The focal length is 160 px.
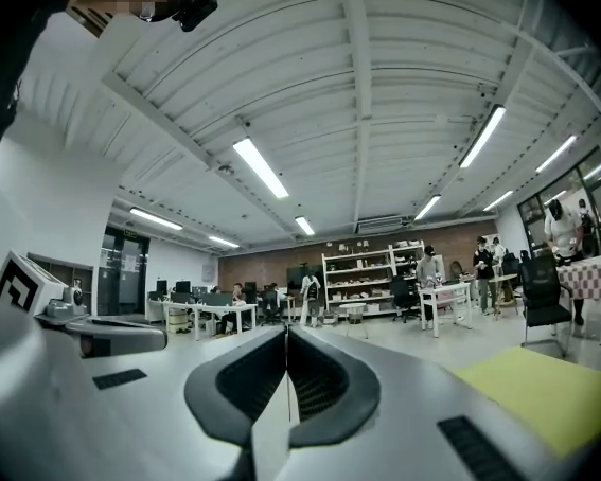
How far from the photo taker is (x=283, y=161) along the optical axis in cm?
224.5

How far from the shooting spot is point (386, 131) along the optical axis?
1.775m

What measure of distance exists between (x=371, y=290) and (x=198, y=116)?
5011 mm

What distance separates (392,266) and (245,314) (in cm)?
384.9

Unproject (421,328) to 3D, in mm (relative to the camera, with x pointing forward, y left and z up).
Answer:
(2435, -2326, -1640)

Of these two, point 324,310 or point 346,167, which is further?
point 324,310

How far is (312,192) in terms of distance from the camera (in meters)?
3.087

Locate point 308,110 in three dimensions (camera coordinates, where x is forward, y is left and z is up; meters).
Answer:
(1.503, -0.111, 1.417)

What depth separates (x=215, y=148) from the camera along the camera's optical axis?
181.5 centimetres

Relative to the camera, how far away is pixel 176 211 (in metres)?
3.031

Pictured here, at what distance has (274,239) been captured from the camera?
5.029 meters

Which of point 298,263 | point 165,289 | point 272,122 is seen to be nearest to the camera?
point 272,122

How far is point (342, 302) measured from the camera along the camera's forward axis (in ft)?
13.939

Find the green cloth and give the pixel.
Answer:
(547, 393)

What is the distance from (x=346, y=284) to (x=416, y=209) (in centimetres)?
291.4

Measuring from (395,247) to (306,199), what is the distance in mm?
2907

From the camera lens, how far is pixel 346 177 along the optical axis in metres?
2.707

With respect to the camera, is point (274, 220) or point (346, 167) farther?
point (274, 220)
